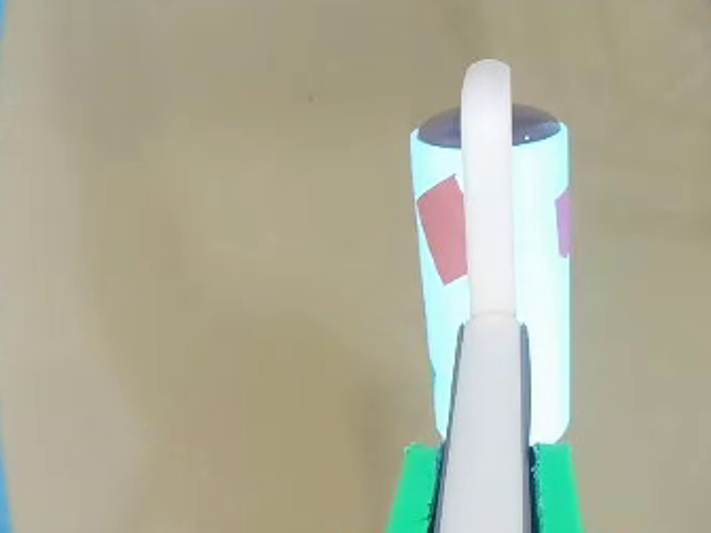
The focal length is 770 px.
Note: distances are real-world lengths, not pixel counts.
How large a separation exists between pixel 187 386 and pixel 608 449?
0.27m

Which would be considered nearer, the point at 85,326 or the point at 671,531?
the point at 85,326

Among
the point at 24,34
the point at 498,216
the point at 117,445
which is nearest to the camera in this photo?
the point at 498,216

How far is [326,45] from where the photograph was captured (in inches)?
16.63

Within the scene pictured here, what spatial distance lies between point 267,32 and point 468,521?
35.8 cm

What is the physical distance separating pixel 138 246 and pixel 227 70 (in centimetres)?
11.2

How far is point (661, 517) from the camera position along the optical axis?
1.599 ft

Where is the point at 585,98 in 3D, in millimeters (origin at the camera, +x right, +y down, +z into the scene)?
(134, -101, 434)

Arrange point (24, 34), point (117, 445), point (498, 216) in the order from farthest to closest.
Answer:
point (117, 445) > point (24, 34) > point (498, 216)

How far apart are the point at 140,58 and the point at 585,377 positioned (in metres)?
0.33

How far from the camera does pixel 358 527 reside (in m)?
0.48

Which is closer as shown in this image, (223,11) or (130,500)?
(223,11)

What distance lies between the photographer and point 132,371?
450 mm

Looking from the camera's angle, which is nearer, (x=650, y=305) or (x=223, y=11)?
(x=223, y=11)

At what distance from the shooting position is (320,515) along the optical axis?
474 mm

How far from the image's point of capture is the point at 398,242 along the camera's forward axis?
44.5 centimetres

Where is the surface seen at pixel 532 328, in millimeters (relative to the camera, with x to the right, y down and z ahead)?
(43, 15, 184)

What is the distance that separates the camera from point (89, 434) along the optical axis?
0.46 meters

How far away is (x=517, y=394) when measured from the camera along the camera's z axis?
0.452ft

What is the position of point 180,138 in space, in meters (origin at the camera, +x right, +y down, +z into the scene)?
(-0.100, -0.072, 0.428)

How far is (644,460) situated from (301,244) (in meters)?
0.27

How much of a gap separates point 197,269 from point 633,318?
0.880ft

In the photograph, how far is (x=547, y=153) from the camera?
0.577 ft
